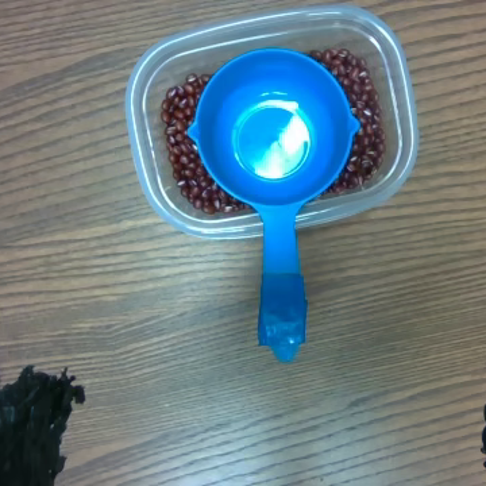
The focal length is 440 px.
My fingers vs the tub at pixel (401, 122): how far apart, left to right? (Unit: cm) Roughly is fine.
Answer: 7 centimeters to the right
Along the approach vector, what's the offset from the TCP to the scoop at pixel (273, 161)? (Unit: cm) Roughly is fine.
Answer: about 20 centimeters
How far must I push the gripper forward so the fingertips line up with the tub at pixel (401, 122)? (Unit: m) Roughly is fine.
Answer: about 0.18 meters
